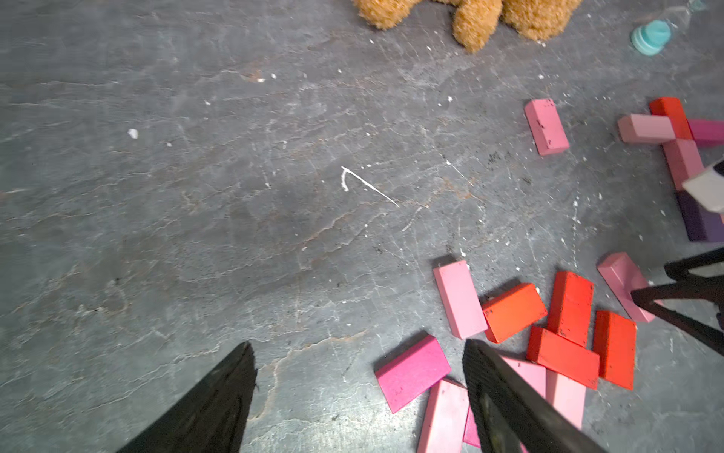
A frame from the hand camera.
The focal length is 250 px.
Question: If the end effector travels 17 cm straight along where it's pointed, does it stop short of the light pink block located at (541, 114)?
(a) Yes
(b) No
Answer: a

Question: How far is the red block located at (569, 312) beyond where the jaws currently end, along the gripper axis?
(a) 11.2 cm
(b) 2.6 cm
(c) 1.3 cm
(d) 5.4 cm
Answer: a

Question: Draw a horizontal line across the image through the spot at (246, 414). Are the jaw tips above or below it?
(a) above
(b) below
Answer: a

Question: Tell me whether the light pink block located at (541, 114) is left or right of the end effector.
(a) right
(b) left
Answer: a

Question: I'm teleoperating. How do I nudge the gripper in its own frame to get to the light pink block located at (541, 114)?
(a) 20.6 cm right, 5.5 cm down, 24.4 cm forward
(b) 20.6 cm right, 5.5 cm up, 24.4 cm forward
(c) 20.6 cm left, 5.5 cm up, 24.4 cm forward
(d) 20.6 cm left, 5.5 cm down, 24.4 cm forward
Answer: b

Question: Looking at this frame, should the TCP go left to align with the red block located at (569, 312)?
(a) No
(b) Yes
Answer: a

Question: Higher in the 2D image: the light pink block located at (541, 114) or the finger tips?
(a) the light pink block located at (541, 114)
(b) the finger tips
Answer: a

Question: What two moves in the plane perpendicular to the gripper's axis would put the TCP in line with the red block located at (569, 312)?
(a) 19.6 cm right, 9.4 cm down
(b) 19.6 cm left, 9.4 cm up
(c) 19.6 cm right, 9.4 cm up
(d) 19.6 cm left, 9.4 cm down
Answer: a

